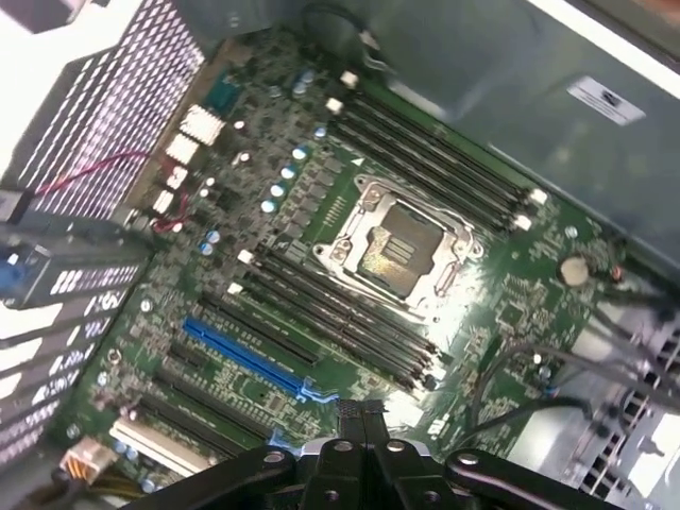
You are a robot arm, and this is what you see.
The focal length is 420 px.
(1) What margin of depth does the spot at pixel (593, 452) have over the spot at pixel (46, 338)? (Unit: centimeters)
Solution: 9.6
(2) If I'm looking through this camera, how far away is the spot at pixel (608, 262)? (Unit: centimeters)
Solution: 30.1
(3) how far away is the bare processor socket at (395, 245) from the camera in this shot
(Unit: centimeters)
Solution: 29.2
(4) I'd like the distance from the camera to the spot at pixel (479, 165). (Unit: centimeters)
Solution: 29.2
